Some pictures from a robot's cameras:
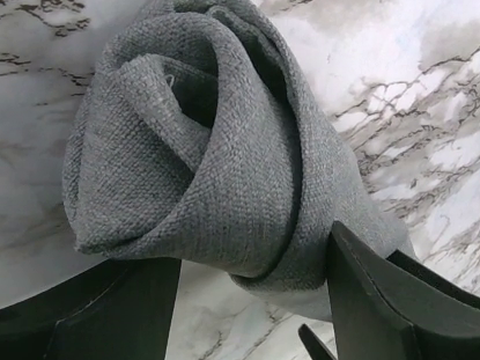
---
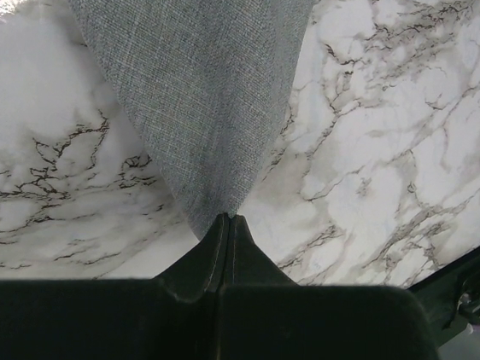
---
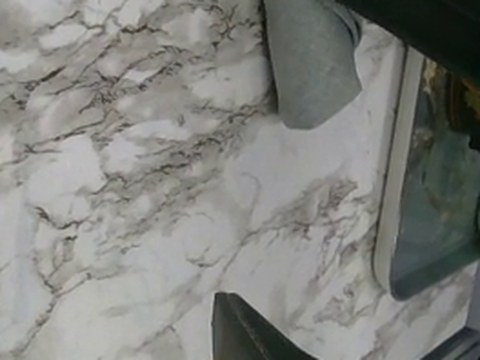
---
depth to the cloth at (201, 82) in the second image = 13.8 cm
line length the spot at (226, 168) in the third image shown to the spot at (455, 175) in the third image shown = 33.1 cm
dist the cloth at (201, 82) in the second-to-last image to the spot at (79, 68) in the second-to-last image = 5.0 cm
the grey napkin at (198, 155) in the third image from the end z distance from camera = 10.2 cm
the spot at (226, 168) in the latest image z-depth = 39.5 cm
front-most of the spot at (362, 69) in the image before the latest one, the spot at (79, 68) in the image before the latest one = the spot at (79, 68) in the image before the latest one
